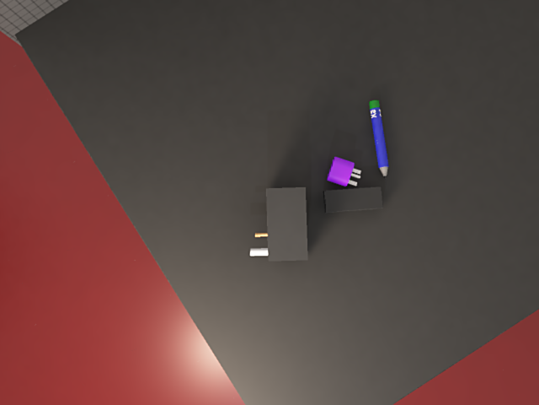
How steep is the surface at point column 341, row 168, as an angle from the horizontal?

2°.

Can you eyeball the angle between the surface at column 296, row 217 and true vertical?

90°.

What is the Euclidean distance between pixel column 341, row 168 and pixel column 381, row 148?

9 centimeters.

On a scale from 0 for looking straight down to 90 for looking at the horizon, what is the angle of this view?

4°.

